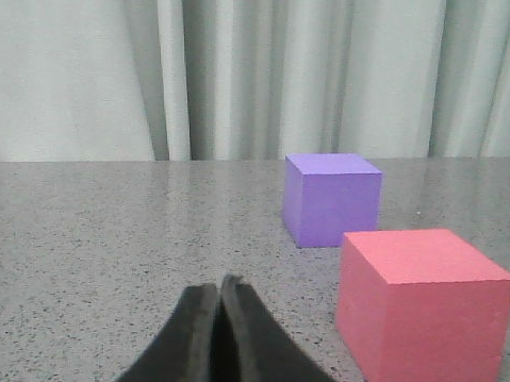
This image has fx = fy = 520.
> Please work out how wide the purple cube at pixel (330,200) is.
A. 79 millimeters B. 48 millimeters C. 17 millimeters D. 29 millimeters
A
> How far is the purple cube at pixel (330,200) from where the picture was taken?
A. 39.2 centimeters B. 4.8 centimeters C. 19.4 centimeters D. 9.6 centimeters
A
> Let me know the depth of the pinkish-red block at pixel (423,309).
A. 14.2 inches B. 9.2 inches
B
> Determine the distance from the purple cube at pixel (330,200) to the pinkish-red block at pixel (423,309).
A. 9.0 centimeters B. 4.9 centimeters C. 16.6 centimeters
C
